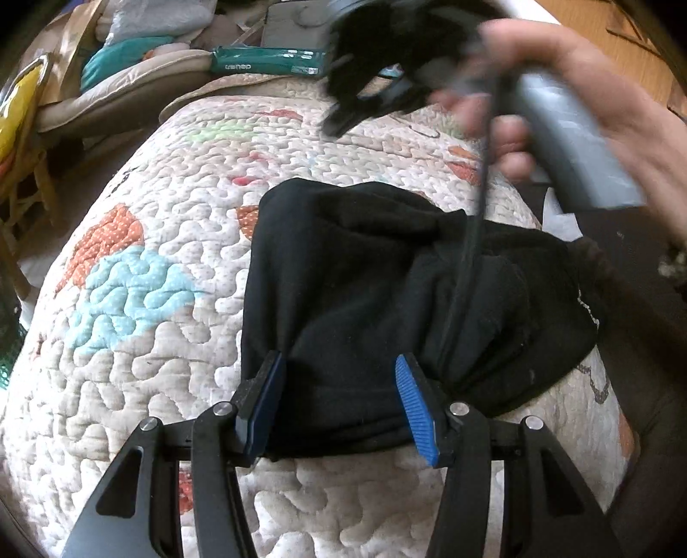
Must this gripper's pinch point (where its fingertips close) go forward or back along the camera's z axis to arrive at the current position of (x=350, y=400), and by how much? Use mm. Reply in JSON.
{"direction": "back", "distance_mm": 19}

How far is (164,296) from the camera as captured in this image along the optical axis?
0.130 m

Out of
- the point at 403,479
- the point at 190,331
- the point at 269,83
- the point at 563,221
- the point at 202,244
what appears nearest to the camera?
the point at 403,479

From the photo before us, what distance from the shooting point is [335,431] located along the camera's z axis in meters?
0.103

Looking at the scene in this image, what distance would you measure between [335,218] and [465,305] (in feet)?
0.305

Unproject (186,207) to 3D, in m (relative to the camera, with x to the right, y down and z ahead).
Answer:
(-0.124, -0.064, 0.177)

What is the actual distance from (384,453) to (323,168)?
0.273 metres

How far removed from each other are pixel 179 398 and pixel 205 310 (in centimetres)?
5.2

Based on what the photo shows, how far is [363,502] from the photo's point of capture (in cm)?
9.2

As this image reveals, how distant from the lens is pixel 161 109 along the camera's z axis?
383mm

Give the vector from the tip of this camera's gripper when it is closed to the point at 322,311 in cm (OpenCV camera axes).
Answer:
(-1.0, -2.3, 0.5)

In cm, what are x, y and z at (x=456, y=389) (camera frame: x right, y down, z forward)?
(6.1, 5.4, 12.5)

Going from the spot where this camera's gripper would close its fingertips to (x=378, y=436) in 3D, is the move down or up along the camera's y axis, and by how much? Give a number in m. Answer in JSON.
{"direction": "down", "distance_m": 0.033}

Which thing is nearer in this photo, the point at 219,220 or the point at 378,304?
the point at 378,304

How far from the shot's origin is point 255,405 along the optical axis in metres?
0.074

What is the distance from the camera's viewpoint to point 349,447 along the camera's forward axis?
10.4cm

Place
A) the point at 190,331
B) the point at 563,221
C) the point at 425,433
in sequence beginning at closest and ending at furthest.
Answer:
the point at 425,433, the point at 190,331, the point at 563,221

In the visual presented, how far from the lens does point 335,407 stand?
0.109 metres

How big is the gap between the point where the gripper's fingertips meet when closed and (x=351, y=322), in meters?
0.018

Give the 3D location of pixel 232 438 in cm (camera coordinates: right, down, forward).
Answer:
(-3.1, 4.3, 6.2)

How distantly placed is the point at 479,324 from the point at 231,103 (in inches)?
19.35

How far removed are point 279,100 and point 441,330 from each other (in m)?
0.496

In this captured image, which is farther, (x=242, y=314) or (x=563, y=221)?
(x=563, y=221)

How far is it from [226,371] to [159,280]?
0.245 feet

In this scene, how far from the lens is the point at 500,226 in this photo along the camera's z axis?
24.6 cm

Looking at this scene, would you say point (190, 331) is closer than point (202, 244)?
Yes

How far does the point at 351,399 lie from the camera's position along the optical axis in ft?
0.366
